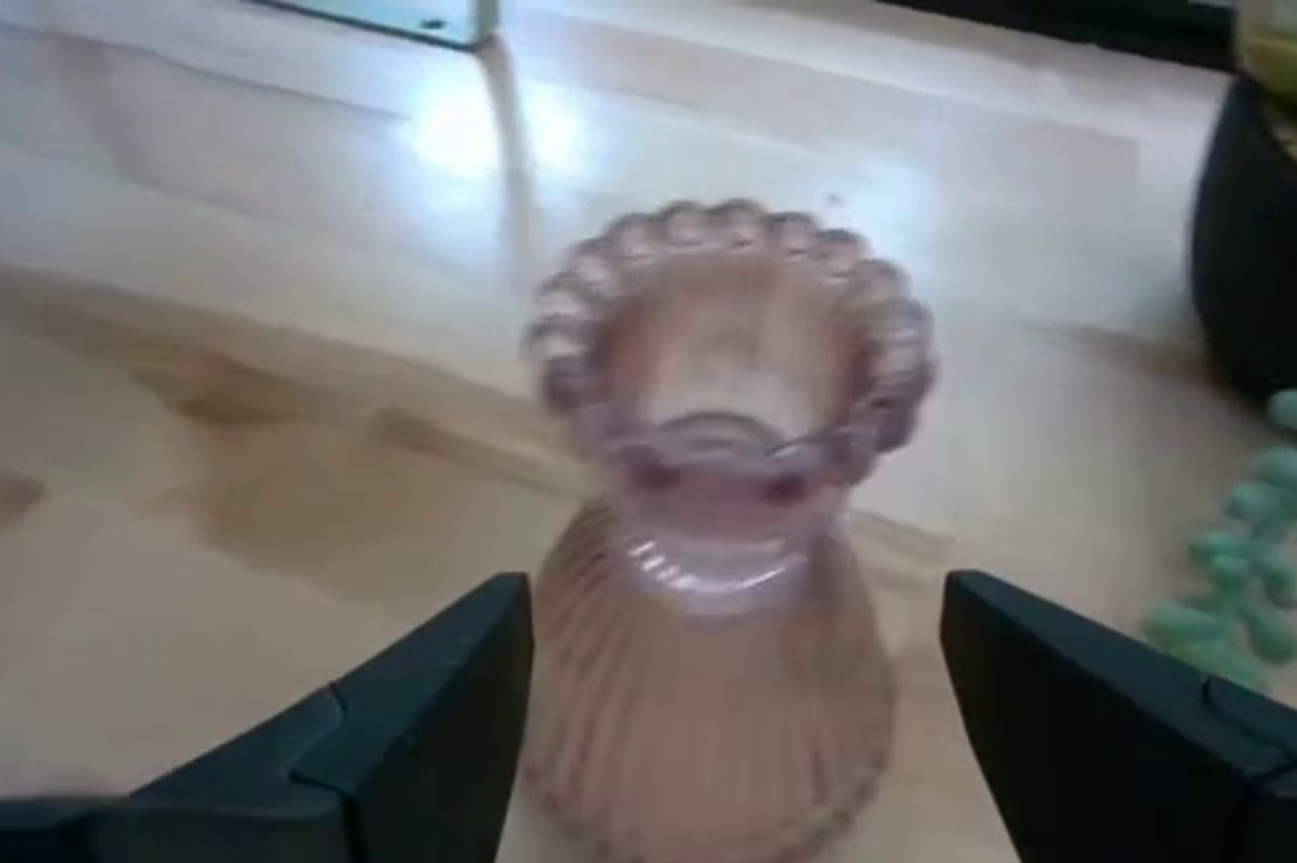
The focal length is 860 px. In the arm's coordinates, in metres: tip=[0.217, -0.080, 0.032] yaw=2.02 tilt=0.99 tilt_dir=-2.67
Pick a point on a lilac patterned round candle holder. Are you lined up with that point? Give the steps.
Lilac patterned round candle holder: at (729, 340)
Spot straight below the gripper: (757, 618)
Error right in the picture ≈ -0.003 m
Error up in the picture ≈ 0.018 m
Picture right, in the arm's axes = (cos(yaw), sin(yaw)) = (cos(2.02), sin(2.02)) = (-0.434, 0.901)
Picture up, in the arm's axes = (-sin(yaw), cos(yaw)) = (-0.901, -0.434)
Move = error right * picture right + error up * picture up = -0.003 * (-0.434, 0.901) + 0.018 * (-0.901, -0.434) = (-0.015, -0.011) m
New position = tip + move = (0.217, -0.080) + (-0.015, -0.011) = (0.202, -0.091) m
Distance to move = sqrt((-0.015)^2 + (-0.011)^2) = 0.019 m
Lined up (within 0.02 m)? 0.019 < 0.02, so yes
